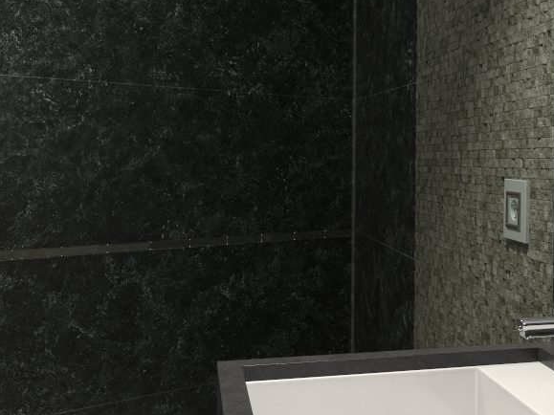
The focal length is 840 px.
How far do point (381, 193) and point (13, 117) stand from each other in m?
1.21

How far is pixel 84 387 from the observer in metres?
3.05

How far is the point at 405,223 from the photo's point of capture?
2.70 meters

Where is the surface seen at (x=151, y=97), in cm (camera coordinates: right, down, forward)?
(-42, -39, 311)

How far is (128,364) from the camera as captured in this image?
3.12m

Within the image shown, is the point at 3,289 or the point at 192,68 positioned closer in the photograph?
the point at 3,289

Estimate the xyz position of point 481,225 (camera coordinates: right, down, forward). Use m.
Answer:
(0.48, 0.04, 1.93)

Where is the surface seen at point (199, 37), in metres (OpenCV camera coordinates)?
(-0.27, -0.62, 3.19)

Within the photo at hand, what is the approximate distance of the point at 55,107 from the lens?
2.94 m

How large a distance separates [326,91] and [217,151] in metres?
0.55

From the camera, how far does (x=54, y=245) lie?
297cm

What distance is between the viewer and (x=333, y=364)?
145 cm

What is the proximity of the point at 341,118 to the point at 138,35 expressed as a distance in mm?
891

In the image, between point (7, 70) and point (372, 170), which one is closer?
point (7, 70)

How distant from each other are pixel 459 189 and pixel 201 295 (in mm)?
1411

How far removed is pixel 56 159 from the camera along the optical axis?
2957mm

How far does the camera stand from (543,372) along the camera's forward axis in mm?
1411

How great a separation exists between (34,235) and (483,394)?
1.88 m

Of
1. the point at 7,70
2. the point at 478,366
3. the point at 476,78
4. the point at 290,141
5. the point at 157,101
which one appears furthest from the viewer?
the point at 290,141

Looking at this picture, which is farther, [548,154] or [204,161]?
[204,161]

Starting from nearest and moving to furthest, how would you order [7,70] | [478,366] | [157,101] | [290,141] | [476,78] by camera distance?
[478,366], [476,78], [7,70], [157,101], [290,141]

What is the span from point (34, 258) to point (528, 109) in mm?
1844

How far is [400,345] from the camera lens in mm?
2775
